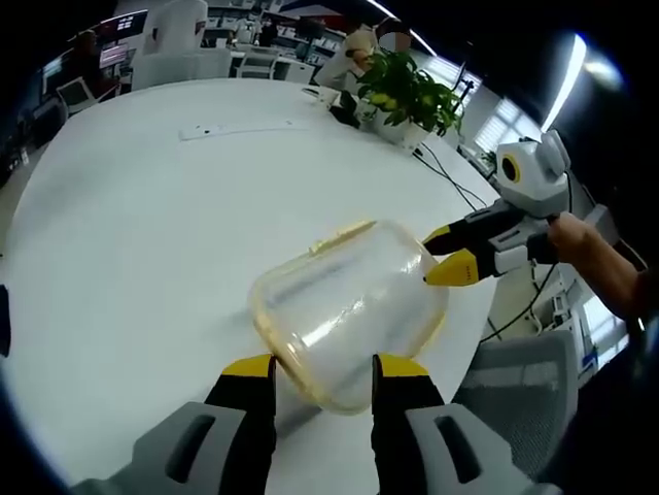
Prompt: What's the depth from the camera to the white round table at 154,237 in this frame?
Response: around 18.3 cm

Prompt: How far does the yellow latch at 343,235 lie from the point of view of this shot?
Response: around 16.8 cm

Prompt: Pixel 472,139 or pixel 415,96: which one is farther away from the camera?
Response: pixel 472,139

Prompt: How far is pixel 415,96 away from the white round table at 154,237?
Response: around 71.7 cm

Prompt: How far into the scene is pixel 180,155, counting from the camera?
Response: around 26.8 cm

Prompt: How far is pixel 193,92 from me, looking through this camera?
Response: around 45.1 cm

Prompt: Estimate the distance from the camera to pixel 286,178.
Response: around 31.7 cm

